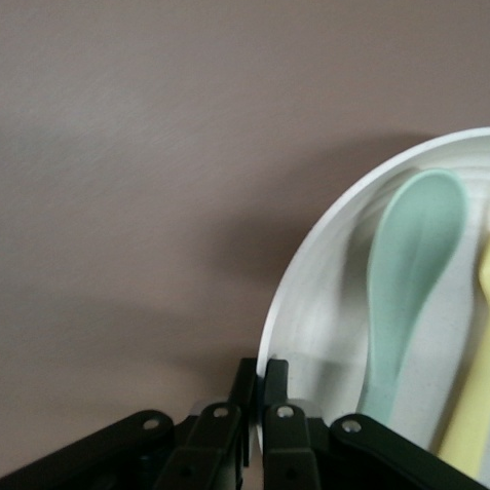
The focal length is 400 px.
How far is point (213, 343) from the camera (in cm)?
18.3
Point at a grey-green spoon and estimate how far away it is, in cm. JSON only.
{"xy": [420, 228], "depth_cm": 16.7}
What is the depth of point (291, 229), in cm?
17.9
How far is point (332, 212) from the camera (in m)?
0.151
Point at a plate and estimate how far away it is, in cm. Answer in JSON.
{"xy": [315, 295], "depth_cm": 16.8}
